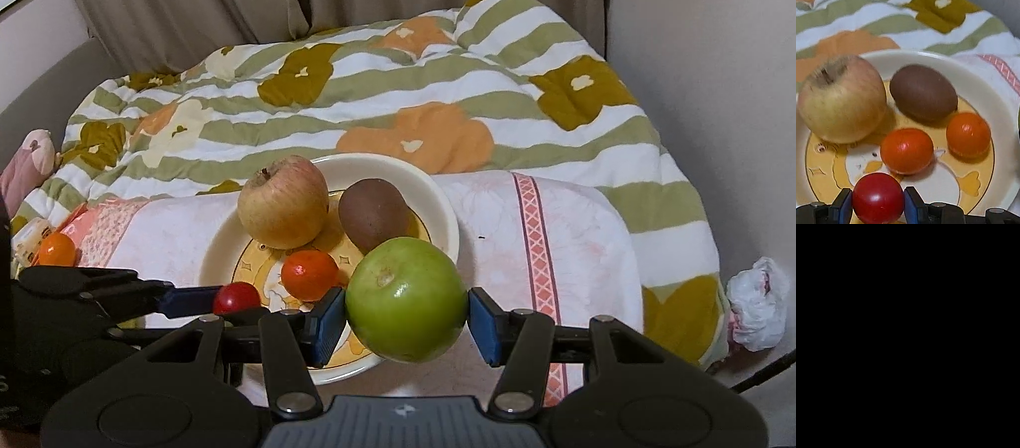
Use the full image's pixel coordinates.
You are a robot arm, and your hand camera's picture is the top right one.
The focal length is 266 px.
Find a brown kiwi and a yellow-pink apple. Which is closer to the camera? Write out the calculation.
Brown kiwi: at (922, 93), depth ≈ 22.1 cm
Yellow-pink apple: at (841, 99), depth ≈ 18.9 cm
Comparison: 18.9 < 22.1
Closer: yellow-pink apple
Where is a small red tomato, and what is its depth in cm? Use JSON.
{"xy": [878, 204], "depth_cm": 13.8}
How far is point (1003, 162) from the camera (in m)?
0.195
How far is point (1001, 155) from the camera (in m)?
0.202
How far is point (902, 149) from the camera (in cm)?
19.0
